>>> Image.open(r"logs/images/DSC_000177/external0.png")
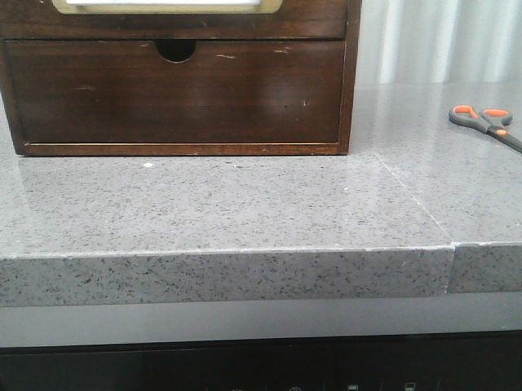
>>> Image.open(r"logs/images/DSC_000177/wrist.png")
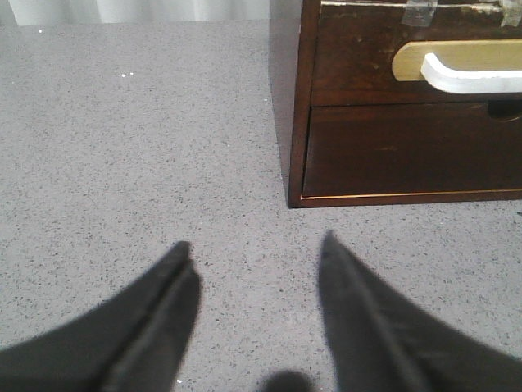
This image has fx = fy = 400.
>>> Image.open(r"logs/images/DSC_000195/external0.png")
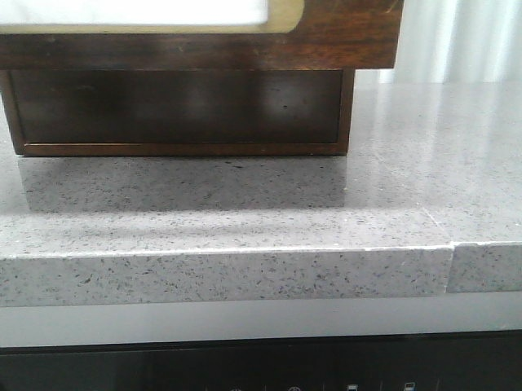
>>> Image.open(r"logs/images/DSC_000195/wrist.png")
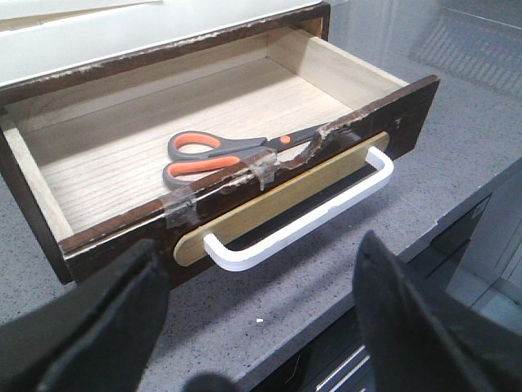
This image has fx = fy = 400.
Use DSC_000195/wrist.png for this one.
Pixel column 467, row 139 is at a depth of 58.0 centimetres.
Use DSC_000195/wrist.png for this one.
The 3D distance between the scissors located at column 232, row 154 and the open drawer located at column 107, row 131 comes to 13.0 centimetres.
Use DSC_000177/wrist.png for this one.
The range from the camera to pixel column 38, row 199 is 39.9 centimetres.
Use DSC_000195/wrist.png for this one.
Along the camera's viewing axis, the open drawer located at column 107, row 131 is 38.5 centimetres out.
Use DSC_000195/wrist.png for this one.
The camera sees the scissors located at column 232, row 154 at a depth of 35.3 centimetres.
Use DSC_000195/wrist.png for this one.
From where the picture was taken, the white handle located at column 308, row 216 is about 27.1 centimetres away.
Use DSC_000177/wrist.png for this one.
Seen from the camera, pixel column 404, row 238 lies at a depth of 36.2 centimetres.
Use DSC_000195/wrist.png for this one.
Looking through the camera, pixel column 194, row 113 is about 41.1 centimetres away.
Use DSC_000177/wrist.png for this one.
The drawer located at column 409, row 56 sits 27.5 centimetres from the camera.
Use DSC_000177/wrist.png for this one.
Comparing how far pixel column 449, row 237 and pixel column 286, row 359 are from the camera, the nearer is pixel column 286, row 359.
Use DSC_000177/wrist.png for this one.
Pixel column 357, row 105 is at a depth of 30.7 centimetres.
